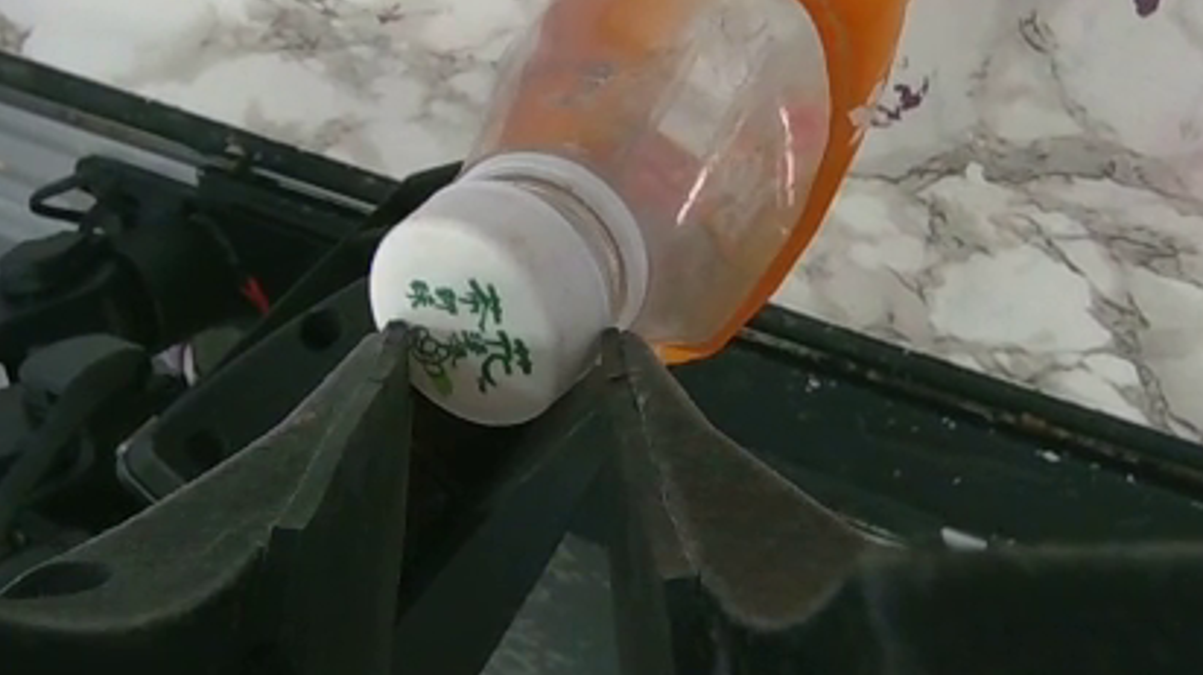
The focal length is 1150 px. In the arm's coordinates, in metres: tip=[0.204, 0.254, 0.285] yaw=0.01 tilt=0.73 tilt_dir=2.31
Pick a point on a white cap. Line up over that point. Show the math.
White cap: pixel (521, 261)
Going straight down, the gripper lands at: (513, 360)
Offset right in the image ~ 0.002 m
Offset up in the image ~ 0.014 m
Image right, in the arm's axes = (cos(yaw), sin(yaw)) = (cos(0.01), sin(0.01)) = (1.000, 0.010)
Image up, in the arm's axes = (-sin(yaw), cos(yaw)) = (-0.010, 1.000)
Move = offset right * image right + offset up * image up = 0.002 * (1.000, 0.010) + 0.014 * (-0.010, 1.000) = (0.002, 0.014) m
Goal = tip + move = (0.204, 0.254) + (0.002, 0.014) = (0.206, 0.268) m
Distance to move = sqrt(0.002**2 + 0.014**2) = 0.014 m
Lined up to begin with (within 0.02 m)? 0.014 < 0.02, so yes
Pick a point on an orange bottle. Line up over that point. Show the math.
Orange bottle: pixel (675, 121)
Going straight down, the gripper lands at: (513, 360)
Offset right in the image ~ 0.001 m
Offset up in the image ~ 0.021 m
Image right, in the arm's axes = (cos(yaw), sin(yaw)) = (cos(0.01), sin(0.01)) = (1.000, 0.010)
Image up, in the arm's axes = (-sin(yaw), cos(yaw)) = (-0.010, 1.000)
Move = offset right * image right + offset up * image up = 0.001 * (1.000, 0.010) + 0.021 * (-0.010, 1.000) = (0.001, 0.021) m
Goal = tip + move = (0.204, 0.254) + (0.001, 0.021) = (0.205, 0.275) m
Distance to move = sqrt(0.001**2 + 0.021**2) = 0.021 m
Lined up to begin with (within 0.02 m)? 0.021 >= 0.02, so no
